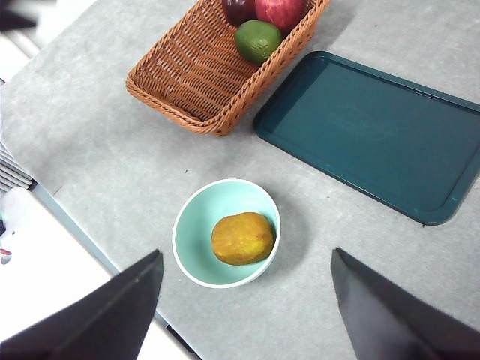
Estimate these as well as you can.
(1) Tell me how far into the scene the teal bowl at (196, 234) sits, measured from the camera. Tell me briefly.
Solution: I'd say 393 mm.
(2) Which one's nearer to the gripper jaws — the brown-yellow fruit or the flat dark tray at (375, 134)? Tell me briefly.
Solution: The closer one is the brown-yellow fruit.
(3) How far left or right of the fingertips is the teal bowl? Tell me briefly.
Solution: It's 58 mm left.
